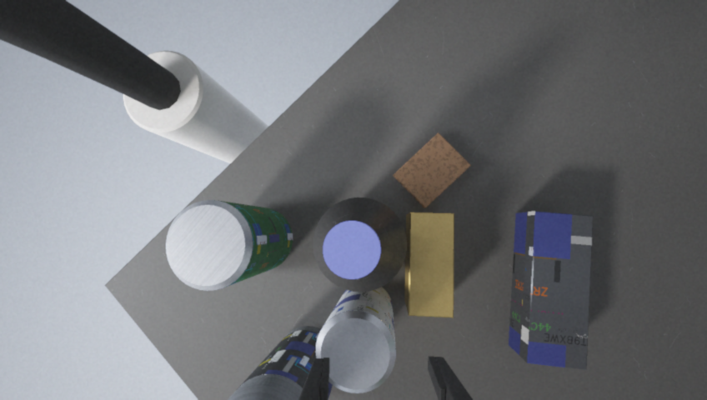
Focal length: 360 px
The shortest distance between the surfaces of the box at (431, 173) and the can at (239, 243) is 119 millimetres.
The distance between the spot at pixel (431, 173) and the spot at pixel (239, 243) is 198 millimetres.
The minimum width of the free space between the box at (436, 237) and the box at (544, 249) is 66 millimetres.
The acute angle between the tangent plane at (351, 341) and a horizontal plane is 0 deg.
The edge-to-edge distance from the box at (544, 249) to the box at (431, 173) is 65 millimetres.
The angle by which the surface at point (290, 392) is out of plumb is 1 deg.
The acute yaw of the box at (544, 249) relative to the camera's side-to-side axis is 85 deg.
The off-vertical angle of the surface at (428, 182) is 90 deg.
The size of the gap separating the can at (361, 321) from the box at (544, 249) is 114 millimetres.
